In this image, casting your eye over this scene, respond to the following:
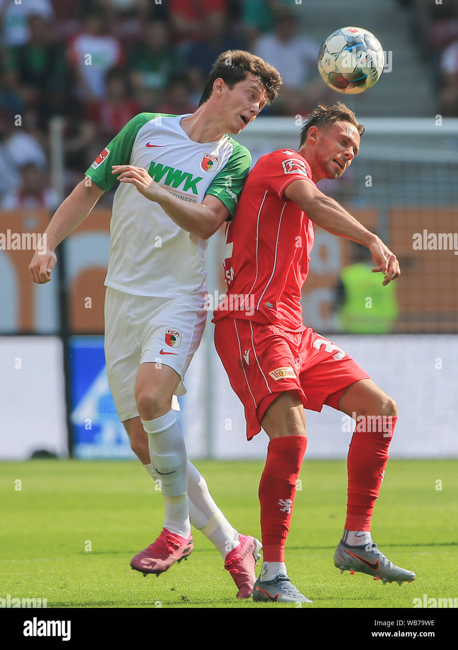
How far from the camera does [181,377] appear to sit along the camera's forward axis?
4105mm

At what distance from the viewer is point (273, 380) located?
12.8ft

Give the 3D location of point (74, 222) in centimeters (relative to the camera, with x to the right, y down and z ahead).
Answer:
(-73, -49, 440)

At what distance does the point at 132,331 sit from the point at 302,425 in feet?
3.03

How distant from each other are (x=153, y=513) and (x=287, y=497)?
309 centimetres

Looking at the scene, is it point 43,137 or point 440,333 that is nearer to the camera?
point 440,333

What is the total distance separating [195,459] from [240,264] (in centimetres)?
608

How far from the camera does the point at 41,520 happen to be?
654 cm

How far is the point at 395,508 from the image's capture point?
6.98m

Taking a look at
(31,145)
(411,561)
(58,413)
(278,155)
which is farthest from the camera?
(31,145)

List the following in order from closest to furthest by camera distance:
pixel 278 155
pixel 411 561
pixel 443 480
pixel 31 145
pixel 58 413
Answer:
pixel 278 155, pixel 411 561, pixel 443 480, pixel 58 413, pixel 31 145

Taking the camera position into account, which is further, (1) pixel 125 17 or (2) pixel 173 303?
(1) pixel 125 17

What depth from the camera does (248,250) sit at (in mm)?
4152

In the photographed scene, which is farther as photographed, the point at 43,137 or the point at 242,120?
the point at 43,137

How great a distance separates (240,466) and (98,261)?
2.87 m

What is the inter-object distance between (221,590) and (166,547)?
0.37 m

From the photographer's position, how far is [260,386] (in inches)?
155

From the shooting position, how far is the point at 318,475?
8.84 meters

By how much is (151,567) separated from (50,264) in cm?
140

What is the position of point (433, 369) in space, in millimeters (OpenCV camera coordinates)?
(2253, 491, 10172)

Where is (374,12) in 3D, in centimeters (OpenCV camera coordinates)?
(278, -597, 1769)

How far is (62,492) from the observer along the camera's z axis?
25.6 ft

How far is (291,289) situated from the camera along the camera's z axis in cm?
420
